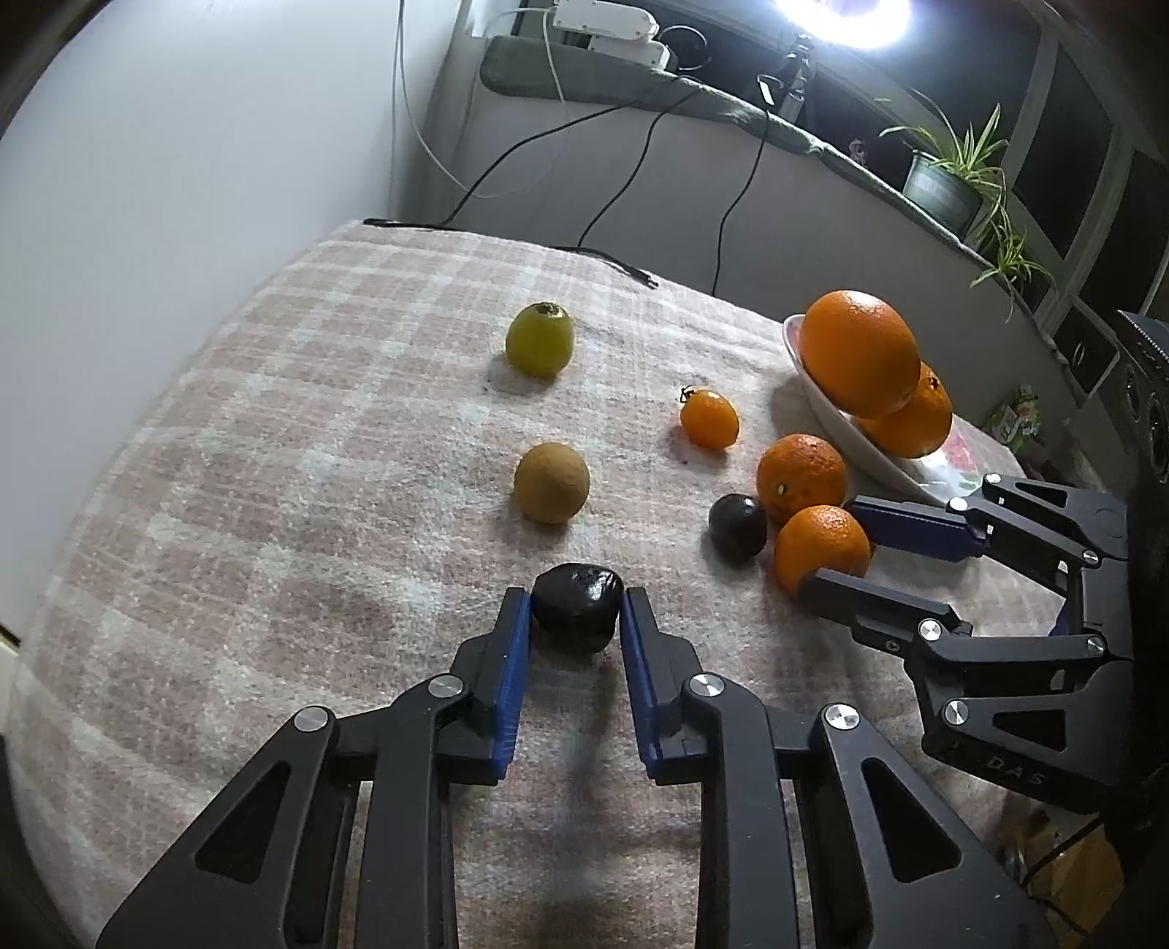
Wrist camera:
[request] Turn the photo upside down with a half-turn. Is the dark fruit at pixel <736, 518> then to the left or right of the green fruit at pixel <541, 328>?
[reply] left
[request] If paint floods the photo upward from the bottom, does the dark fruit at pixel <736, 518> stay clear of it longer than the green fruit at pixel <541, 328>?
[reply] no
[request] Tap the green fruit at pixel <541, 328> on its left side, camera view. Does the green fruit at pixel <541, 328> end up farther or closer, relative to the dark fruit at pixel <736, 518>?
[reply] closer
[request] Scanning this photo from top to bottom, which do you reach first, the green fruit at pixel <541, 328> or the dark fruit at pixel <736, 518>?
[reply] the green fruit
